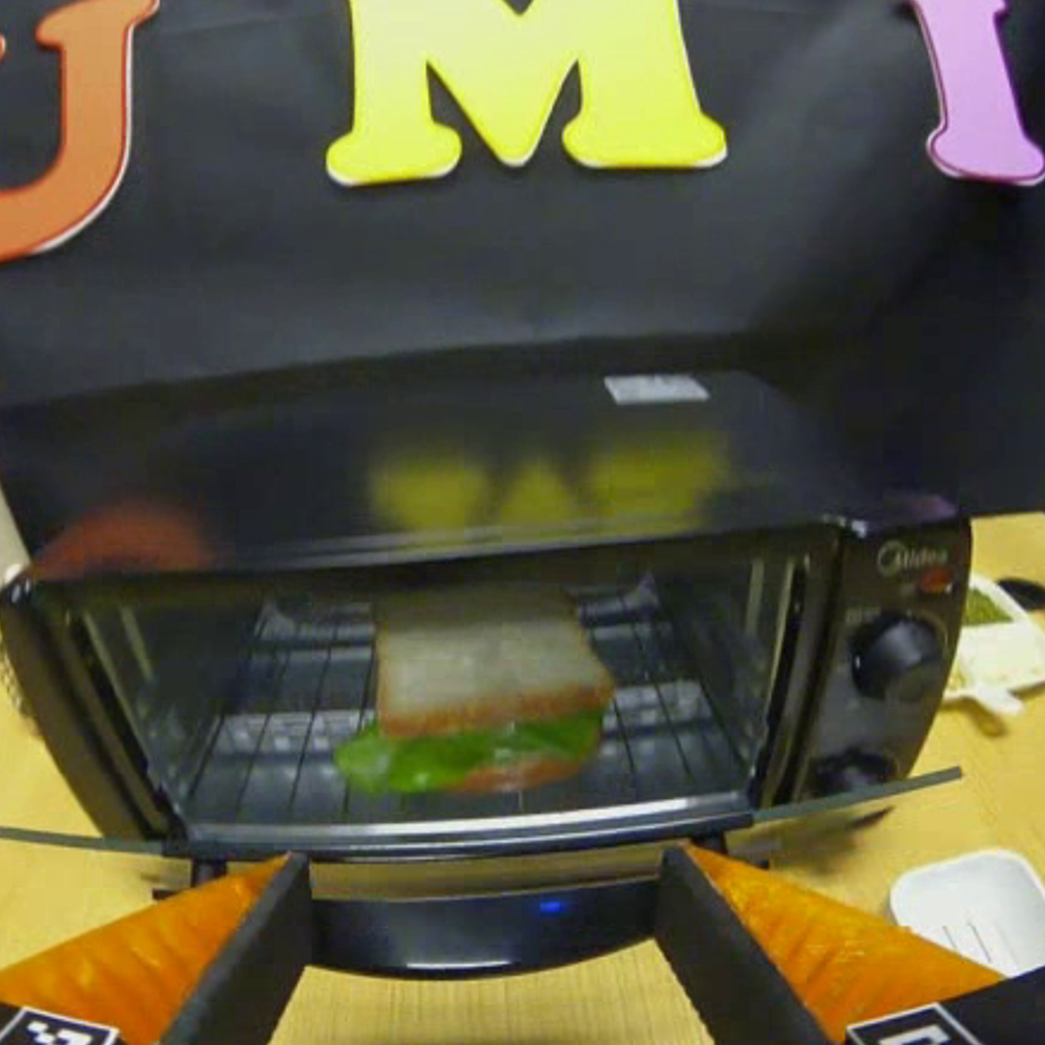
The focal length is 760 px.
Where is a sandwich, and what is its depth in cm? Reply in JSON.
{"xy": [496, 689], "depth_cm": 32.4}
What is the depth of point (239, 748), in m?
0.352
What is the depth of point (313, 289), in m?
0.591
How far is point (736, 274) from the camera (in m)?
0.602
